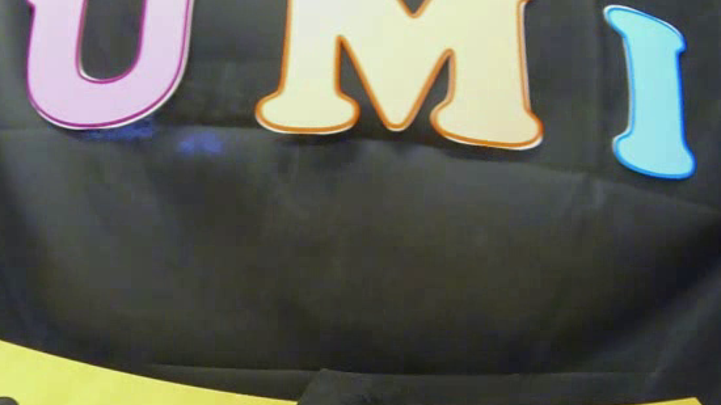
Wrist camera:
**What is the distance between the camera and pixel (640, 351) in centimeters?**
59.4

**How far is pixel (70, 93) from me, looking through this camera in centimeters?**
47.3

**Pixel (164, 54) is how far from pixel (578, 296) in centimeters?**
65.4

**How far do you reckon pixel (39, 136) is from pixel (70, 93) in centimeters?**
8.4

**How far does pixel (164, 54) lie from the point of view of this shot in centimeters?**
47.1

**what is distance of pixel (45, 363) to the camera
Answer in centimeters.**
41.5

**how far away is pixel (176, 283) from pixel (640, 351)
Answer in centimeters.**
75.3

